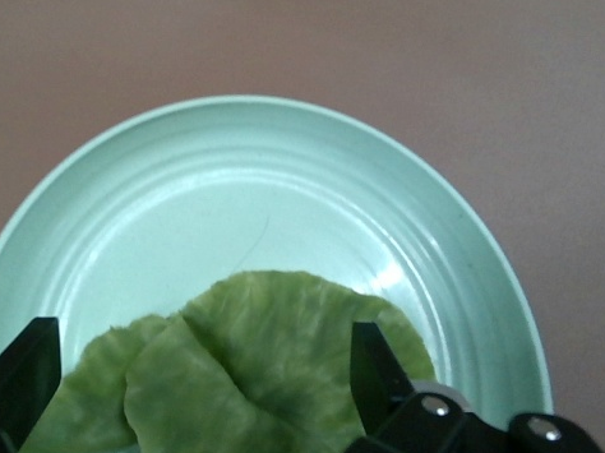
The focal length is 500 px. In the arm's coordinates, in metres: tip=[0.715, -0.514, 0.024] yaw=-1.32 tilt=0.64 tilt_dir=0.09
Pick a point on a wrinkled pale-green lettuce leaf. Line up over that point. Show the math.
Wrinkled pale-green lettuce leaf: pixel (238, 377)
Going straight down, the gripper lands at: (205, 348)
Offset right in the image ≈ 0.011 m
Offset up in the image ≈ -0.008 m
Image right, in the arm's axes = (cos(yaw), sin(yaw)) = (cos(-1.32), sin(-1.32)) = (0.248, -0.969)
Image up, in the arm's axes = (-sin(yaw), cos(yaw)) = (0.969, 0.248)
Move = offset right * image right + offset up * image up = 0.011 * (0.248, -0.969) + (-0.008) * (0.969, 0.248) = (-0.005, -0.013) m
Goal = tip + move = (0.715, -0.514) + (-0.005, -0.013) = (0.710, -0.527) m
Length of the move = sqrt((-0.005)^2 + (-0.013)^2) = 0.014 m
Lined up before moving (within 0.02 m)? 0.014 < 0.02, so yes
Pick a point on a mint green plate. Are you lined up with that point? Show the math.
Mint green plate: pixel (203, 190)
Going straight down, the gripper lands at: (205, 348)
Offset right in the image ≈ -0.002 m
Offset up in the image ≈ 0.066 m
Image right, in the arm's axes = (cos(yaw), sin(yaw)) = (cos(-1.32), sin(-1.32)) = (0.248, -0.969)
Image up, in the arm's axes = (-sin(yaw), cos(yaw)) = (0.969, 0.248)
Move = offset right * image right + offset up * image up = -0.002 * (0.248, -0.969) + 0.066 * (0.969, 0.248) = (0.063, 0.018) m
Goal = tip + move = (0.715, -0.514) + (0.063, 0.018) = (0.778, -0.496) m
Length of the move = sqrt(0.063^2 + 0.018^2) = 0.066 m
Lined up (within 0.02 m)? 0.066 >= 0.02, so no
